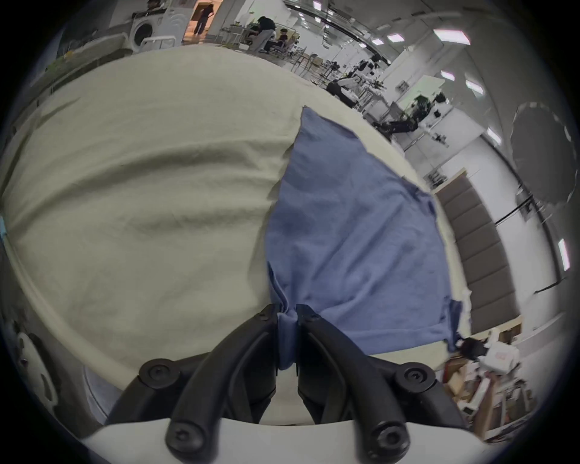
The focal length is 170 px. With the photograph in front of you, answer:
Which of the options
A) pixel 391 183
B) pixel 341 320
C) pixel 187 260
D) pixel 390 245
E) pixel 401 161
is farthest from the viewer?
pixel 401 161

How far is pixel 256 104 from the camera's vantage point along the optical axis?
24.8 centimetres

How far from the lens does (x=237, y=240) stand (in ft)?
0.419

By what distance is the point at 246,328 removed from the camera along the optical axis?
7.4 centimetres

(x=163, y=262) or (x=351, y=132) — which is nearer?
(x=163, y=262)

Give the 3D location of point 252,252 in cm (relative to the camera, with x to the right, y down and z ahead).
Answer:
(-2.9, 1.5, 13.0)

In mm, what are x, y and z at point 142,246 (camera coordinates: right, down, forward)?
(-100, 10, 88)

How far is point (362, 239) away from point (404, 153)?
3.842 meters

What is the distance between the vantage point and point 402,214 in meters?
0.318

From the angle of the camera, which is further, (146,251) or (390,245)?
(390,245)

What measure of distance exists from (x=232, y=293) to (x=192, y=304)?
0.028m

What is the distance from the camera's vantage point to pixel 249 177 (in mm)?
159

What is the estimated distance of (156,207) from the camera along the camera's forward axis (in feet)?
0.337

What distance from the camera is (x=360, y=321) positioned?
0.480ft

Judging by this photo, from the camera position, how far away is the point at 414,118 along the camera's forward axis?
1.727 metres

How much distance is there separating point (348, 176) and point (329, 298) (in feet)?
0.635

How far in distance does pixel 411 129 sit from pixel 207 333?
3049 millimetres

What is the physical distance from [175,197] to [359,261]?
7.53 inches

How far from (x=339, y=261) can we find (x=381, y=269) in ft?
0.230

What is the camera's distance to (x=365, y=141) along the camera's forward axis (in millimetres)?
487

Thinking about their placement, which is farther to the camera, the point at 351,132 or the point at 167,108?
the point at 351,132

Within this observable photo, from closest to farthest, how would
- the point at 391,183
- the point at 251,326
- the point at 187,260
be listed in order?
1. the point at 251,326
2. the point at 187,260
3. the point at 391,183

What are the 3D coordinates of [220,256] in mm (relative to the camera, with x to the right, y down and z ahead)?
(-50, 17, 115)
